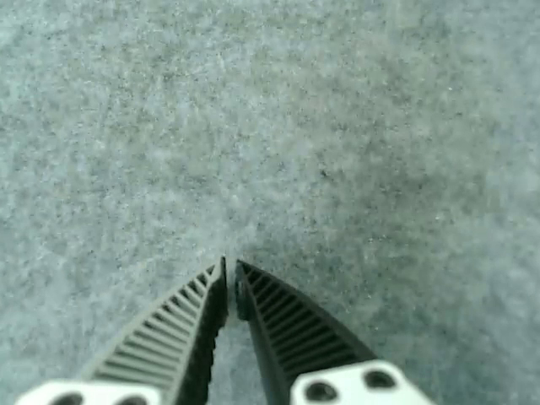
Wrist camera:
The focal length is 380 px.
Which is the more faraway one, the surface at (x=499, y=389) or the surface at (x=209, y=99)? The surface at (x=209, y=99)
How far off is the surface at (x=126, y=189) from whoever took this picture? 161 mm
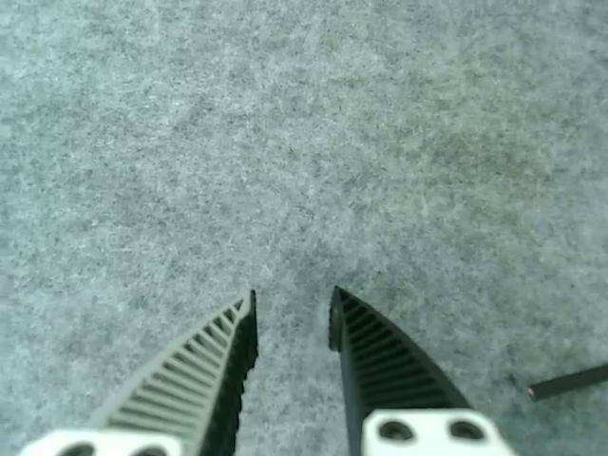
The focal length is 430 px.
Which is the more faraway one, the surface at (x=357, y=342) or the surface at (x=228, y=264)? The surface at (x=228, y=264)
How far off is the surface at (x=427, y=71) from whoever took this picture? 179 mm
